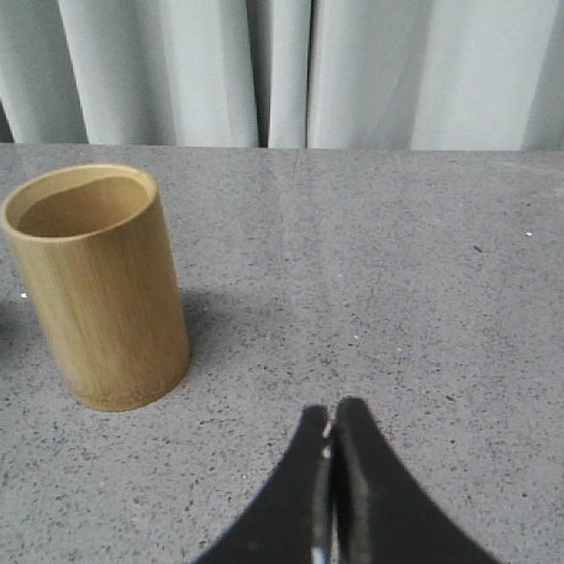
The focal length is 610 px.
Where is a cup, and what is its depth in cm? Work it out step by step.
Pixel: (114, 342)
Edges: (70, 166), (123, 410)
Span in pixels = √((123 − 70)² + (410 − 166)²) = 250 px
Physical span ≈ 14.7 cm
Distance = focal length × physical span / span in pixels = 610 × 14.7 / 250 = 35.9 cm
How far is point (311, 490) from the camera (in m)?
0.081
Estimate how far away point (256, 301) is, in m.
0.458
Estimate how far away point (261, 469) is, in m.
0.341
